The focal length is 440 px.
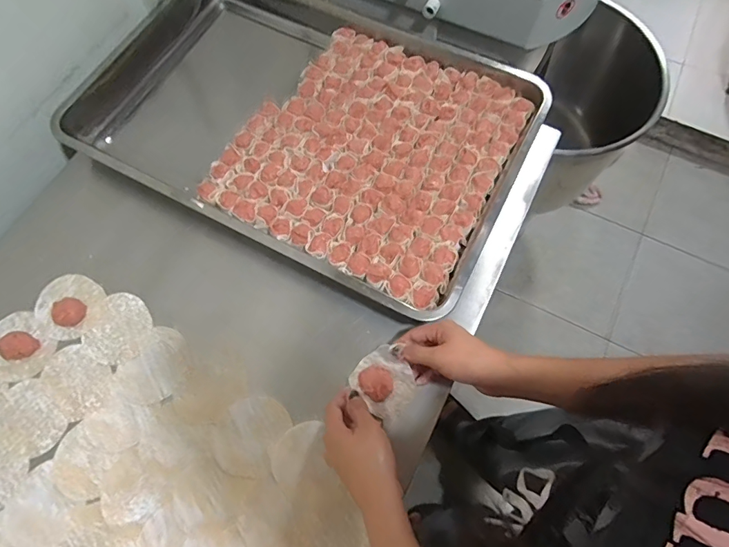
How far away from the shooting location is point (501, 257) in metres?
0.56

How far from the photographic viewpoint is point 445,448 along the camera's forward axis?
128.5 cm

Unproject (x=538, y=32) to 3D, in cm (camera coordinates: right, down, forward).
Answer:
(29.5, -40.9, 75.0)

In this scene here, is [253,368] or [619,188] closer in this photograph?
[253,368]

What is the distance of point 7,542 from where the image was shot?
17.90 inches

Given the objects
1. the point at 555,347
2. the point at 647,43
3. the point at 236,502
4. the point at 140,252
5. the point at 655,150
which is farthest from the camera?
the point at 655,150

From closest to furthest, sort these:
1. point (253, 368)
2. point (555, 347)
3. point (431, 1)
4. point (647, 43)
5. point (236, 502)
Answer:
point (236, 502), point (253, 368), point (431, 1), point (647, 43), point (555, 347)

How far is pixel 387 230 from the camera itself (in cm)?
55.3

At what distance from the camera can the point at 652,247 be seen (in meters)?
1.47

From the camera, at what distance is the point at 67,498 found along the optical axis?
46.7 centimetres

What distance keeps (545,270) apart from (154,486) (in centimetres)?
127.1

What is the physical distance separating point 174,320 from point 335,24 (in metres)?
0.51

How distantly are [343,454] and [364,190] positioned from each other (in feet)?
1.06

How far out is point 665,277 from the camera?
4.645ft

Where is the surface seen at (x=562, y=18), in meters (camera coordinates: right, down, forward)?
(0.327, -0.421, 0.728)

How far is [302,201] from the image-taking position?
0.57m

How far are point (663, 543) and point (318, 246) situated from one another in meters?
0.43

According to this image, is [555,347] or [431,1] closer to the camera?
[431,1]

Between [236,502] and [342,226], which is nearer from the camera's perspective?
[236,502]

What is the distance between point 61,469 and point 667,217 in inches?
67.96

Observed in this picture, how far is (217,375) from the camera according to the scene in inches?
20.27

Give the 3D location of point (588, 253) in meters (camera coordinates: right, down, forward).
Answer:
(0.739, -0.067, 1.455)

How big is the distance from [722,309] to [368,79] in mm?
1334
